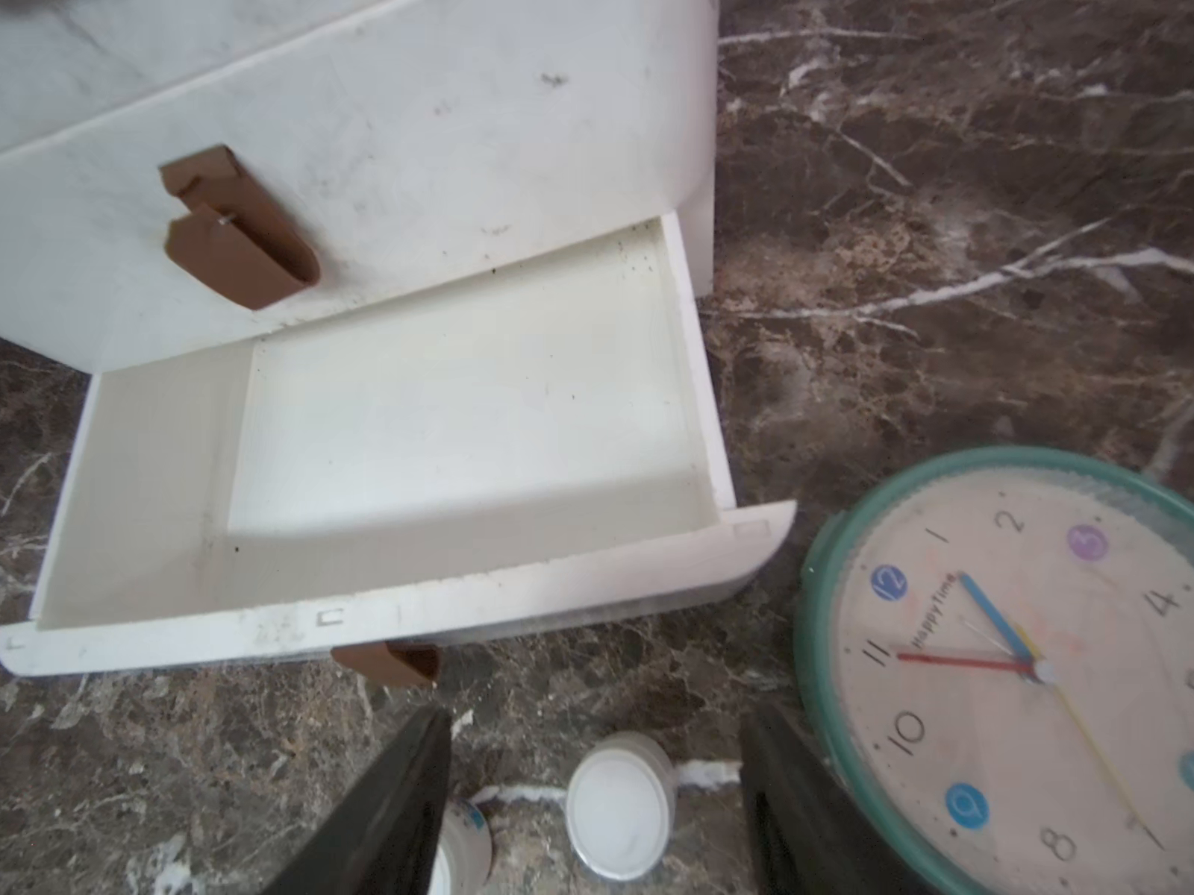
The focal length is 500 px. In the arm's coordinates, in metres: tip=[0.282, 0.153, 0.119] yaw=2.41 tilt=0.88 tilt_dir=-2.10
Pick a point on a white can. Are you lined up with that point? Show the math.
White can: pixel (624, 781)
Where the gripper would land if lowered straight down: (653, 704)
Offset right in the image: about -0.006 m
Offset up in the image: about -0.019 m
Image right, in the arm's axes = (cos(yaw), sin(yaw)) = (cos(2.41), sin(2.41)) = (-0.744, 0.668)
Image up, in the arm's axes = (-sin(yaw), cos(yaw)) = (-0.668, -0.744)
Move = offset right * image right + offset up * image up = -0.006 * (-0.744, 0.668) + (-0.019) * (-0.668, -0.744) = (0.017, 0.010) m
Target = tip + move = (0.282, 0.153) + (0.017, 0.010) = (0.299, 0.163) m
Length of the move = sqrt(0.017^2 + 0.010^2) = 0.01972 m
Lined up (within 0.02 m)? 0.01972 < 0.02, so yes
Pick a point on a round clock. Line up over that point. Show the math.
Round clock: pixel (1051, 647)
Where the gripper would land if lowered straight down: (653, 704)
Offset right in the image: about 0.119 m
Offset up in the image: about 0.018 m
Image right, in the arm's axes = (cos(yaw), sin(yaw)) = (cos(2.41), sin(2.41)) = (-0.744, 0.668)
Image up, in the arm's axes = (-sin(yaw), cos(yaw)) = (-0.668, -0.744)
Move = offset right * image right + offset up * image up = 0.119 * (-0.744, 0.668) + 0.018 * (-0.668, -0.744) = (-0.101, 0.066) m
Target = tip + move = (0.282, 0.153) + (-0.101, 0.066) = (0.181, 0.219) m
Length of the move = sqrt((-0.101)^2 + 0.066^2) = 0.121 m
Lined up before moving (within 0.02 m)? 0.121 >= 0.02, so no
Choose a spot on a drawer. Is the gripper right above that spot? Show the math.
Drawer: pixel (445, 464)
Where the gripper would land if lowered straight down: (653, 704)
Offset right in the image: about -0.091 m
Offset up in the image: about 0.093 m
Image right, in the arm's axes = (cos(yaw), sin(yaw)) = (cos(2.41), sin(2.41)) = (-0.744, 0.668)
Image up, in the arm's axes = (-sin(yaw), cos(yaw)) = (-0.668, -0.744)
Move = offset right * image right + offset up * image up = -0.091 * (-0.744, 0.668) + 0.093 * (-0.668, -0.744) = (0.006, -0.130) m
Target = tip + move = (0.282, 0.153) + (0.006, -0.130) = (0.288, 0.023) m
Length of the move = sqrt(0.006^2 + (-0.130)^2) = 0.130 m
Lined up (within 0.02 m)? 0.130 >= 0.02, so no
